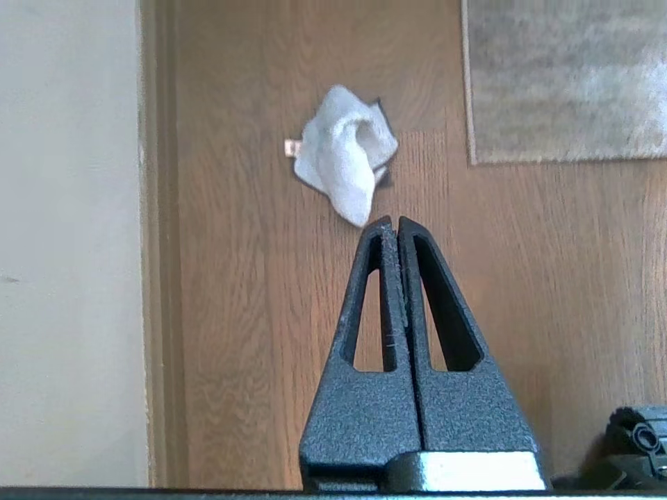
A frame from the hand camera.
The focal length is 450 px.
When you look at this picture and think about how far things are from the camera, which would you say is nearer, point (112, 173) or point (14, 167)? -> Should be point (14, 167).
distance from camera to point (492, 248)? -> That's 60.3 centimeters.
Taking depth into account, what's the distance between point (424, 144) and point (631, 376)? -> About 41.9 centimeters, straight-line.
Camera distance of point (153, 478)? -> It's 55.8 centimeters away.
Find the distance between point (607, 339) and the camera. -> 58.8 centimeters.
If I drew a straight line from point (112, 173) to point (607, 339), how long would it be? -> Straight line: 64.4 centimeters.
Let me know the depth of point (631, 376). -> Depth: 58.4 centimeters.
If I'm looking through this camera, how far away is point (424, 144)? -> The camera is 61.1 centimeters from point (424, 144).
